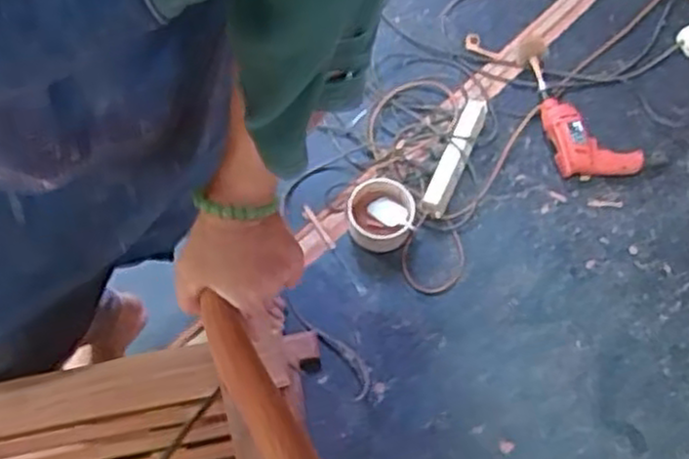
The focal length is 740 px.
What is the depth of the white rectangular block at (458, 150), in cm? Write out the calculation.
Endpoints: (481, 97), (428, 217)
Actual size ≈ 25.4 cm
Size in pixels = √((481 - 428)² + (217 - 97)²) = 131 px
Depth = focal length · actual size / size in pixels = 740 · 25.4 / 131 = 143.5 cm
